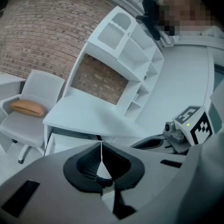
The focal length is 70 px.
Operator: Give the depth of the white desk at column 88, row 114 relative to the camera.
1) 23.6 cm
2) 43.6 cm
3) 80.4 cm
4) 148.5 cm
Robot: 2
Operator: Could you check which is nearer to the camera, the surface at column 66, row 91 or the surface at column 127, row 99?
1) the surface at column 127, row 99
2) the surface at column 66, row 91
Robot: 2
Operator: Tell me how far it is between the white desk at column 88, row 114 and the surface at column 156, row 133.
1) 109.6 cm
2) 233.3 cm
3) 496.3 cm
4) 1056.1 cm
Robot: 1
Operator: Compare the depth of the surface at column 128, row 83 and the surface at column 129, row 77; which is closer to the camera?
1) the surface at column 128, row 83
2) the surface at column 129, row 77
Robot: 2
